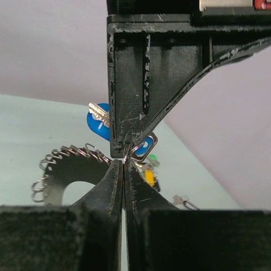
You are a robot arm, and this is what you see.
**Tell me the distance from the viewpoint to the blue-headed silver key at column 99, row 125. In m, please. A rough figure will do.**
0.17 metres.

**Is the blue-headed silver key at column 99, row 125 found on the right side of the jaws from the camera's view?**
No.

